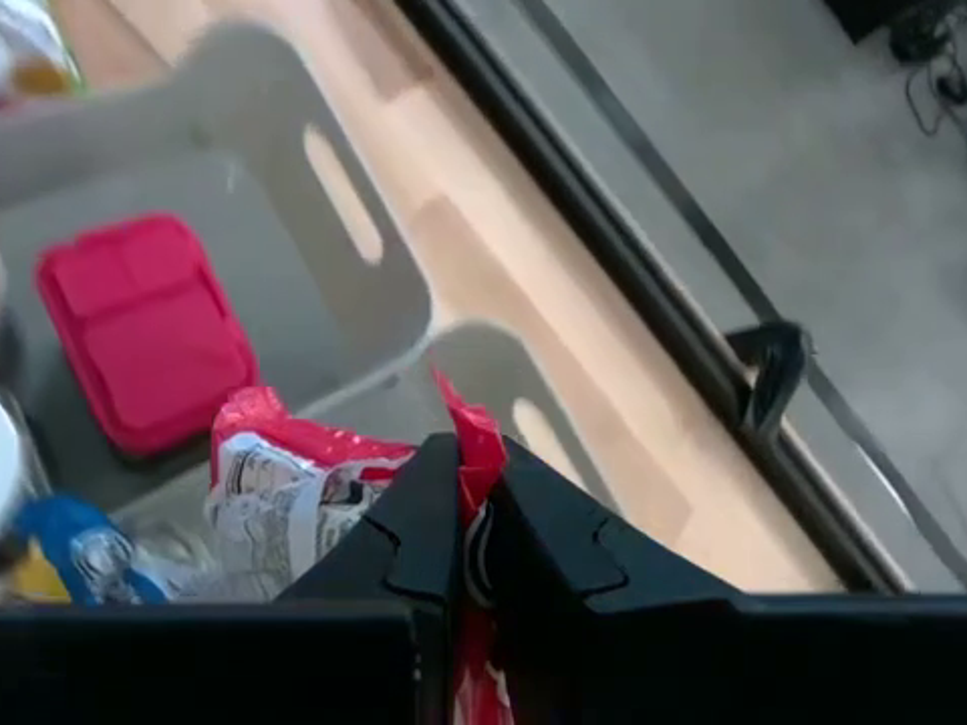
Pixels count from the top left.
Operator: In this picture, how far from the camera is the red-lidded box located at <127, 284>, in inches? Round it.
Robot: 8 inches or so.
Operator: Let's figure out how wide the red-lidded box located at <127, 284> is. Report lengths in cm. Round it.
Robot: I'd estimate 5 centimeters.
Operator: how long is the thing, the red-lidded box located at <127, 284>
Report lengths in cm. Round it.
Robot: Approximately 7 centimeters.
